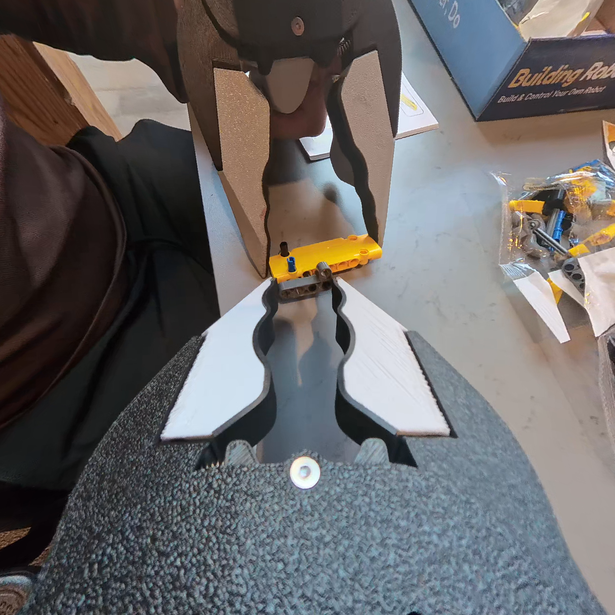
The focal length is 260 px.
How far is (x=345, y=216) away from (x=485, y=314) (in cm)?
11.9

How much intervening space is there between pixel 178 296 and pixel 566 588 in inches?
11.52

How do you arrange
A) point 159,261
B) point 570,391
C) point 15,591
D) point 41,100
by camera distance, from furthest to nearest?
point 41,100
point 159,261
point 570,391
point 15,591

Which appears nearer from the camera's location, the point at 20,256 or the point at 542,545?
the point at 542,545

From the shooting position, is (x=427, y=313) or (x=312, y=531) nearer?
(x=312, y=531)

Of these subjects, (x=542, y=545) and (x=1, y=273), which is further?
(x=1, y=273)

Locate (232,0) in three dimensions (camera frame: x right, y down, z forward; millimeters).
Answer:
(-31, -125, 105)

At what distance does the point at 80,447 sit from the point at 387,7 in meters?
0.341

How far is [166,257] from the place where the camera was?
0.936ft

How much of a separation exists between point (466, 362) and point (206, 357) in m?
0.157

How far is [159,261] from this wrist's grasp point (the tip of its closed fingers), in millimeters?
209

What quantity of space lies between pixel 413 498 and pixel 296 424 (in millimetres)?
105

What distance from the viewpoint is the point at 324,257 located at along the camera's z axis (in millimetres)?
163

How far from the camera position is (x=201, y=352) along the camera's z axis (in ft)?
0.282

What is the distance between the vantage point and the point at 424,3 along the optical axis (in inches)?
10.51

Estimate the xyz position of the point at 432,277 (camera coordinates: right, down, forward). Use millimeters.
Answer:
(88, -21, 182)

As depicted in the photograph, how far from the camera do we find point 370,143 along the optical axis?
0.143 m

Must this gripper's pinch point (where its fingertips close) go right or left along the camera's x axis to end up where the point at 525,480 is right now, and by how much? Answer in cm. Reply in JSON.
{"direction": "right", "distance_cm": 4.6}

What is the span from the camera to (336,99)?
13.2cm

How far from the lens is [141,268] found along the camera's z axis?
0.899 ft

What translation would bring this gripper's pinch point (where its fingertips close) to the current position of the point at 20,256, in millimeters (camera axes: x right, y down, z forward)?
(-200, -22, 28)

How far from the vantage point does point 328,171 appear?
8.06 inches

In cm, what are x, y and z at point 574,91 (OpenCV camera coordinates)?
(23.5, -19.0, 22.7)

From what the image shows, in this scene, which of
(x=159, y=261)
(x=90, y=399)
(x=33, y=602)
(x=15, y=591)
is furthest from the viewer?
(x=159, y=261)

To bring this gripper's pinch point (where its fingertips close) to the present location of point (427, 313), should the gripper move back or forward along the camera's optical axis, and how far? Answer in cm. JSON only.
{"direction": "forward", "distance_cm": 2.0}

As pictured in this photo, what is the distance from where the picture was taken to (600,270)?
0.532 feet

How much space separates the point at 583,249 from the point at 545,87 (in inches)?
5.93
